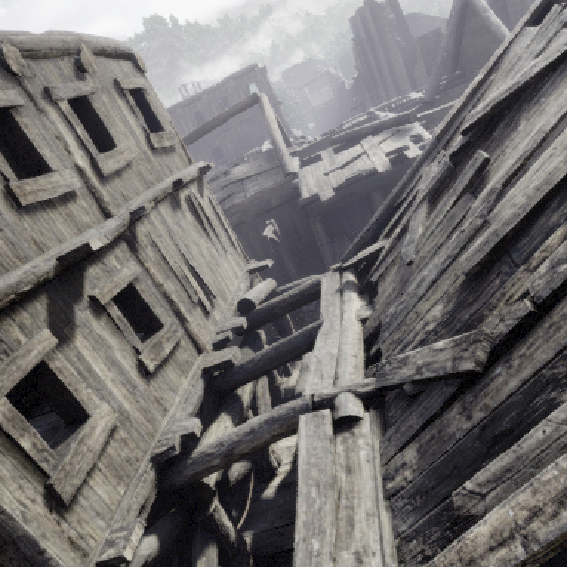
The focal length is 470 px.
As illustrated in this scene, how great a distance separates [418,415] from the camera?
166 inches

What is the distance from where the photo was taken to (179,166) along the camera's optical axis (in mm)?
11291

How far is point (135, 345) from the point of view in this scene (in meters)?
6.97

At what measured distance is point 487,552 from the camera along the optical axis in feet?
8.61

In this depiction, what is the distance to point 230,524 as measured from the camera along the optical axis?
691 cm

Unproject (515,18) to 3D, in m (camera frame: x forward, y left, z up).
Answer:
(26.14, -12.32, 13.80)

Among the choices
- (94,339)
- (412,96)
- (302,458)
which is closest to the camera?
(302,458)

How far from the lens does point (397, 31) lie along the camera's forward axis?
33368 millimetres

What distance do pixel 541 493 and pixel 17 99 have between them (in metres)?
7.65

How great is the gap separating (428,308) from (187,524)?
14.9ft

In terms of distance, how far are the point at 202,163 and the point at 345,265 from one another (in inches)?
212

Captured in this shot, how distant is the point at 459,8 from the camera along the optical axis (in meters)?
20.1

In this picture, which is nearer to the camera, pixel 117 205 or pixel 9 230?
pixel 9 230

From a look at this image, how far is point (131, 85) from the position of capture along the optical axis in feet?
33.6

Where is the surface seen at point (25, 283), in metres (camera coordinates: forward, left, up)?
(5.52, 2.90, -0.03)

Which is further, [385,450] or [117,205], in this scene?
[117,205]

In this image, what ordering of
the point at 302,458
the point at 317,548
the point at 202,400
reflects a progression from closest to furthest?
the point at 317,548
the point at 302,458
the point at 202,400

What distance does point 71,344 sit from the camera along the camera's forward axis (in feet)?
19.5

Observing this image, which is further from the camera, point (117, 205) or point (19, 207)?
point (117, 205)

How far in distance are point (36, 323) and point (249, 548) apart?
17.4 feet

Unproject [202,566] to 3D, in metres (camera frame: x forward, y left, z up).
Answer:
(6.29, 1.13, -3.97)

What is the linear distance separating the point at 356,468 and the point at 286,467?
5323 mm

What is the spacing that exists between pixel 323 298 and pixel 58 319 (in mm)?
4458
